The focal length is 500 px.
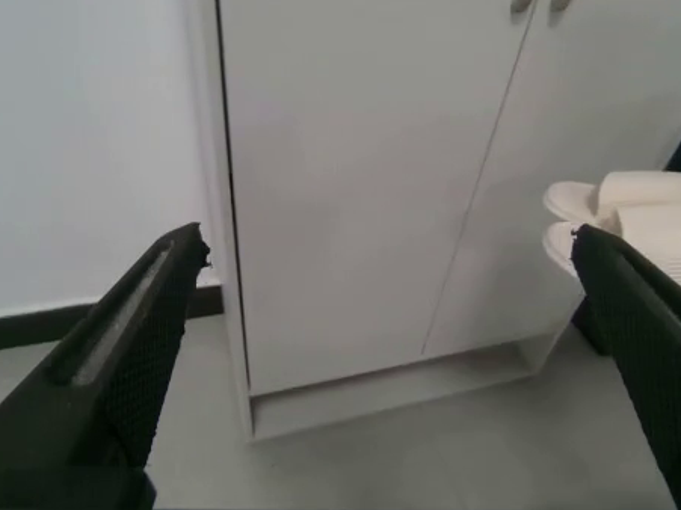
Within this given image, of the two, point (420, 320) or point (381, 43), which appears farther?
point (420, 320)

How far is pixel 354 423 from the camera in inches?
32.86

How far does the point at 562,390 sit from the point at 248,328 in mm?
649

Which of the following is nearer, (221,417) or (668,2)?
(668,2)

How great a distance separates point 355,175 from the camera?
492 mm

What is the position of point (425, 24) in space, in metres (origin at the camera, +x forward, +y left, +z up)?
(0.410, -0.071, 0.194)

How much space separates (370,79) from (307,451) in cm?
60.2

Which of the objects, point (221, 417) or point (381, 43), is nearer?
point (381, 43)

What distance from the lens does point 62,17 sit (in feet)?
1.902

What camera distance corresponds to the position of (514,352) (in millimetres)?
957

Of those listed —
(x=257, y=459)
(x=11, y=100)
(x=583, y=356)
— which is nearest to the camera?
(x=11, y=100)

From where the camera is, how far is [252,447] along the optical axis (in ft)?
2.583

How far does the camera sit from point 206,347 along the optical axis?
2.952 ft

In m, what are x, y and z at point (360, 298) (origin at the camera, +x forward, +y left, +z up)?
(0.629, -0.024, -0.055)

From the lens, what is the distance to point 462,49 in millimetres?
437

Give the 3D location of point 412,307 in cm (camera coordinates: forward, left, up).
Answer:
(68.6, -10.0, -7.3)

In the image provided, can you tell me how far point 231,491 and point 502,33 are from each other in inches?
27.77

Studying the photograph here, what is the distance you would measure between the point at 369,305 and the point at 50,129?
0.486 m

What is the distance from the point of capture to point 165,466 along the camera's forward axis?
0.750 meters

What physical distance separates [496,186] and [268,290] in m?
0.293

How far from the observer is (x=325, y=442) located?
0.803m

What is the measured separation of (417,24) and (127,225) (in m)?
0.582

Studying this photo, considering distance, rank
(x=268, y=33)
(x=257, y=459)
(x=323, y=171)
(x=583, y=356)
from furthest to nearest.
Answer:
1. (x=583, y=356)
2. (x=257, y=459)
3. (x=323, y=171)
4. (x=268, y=33)
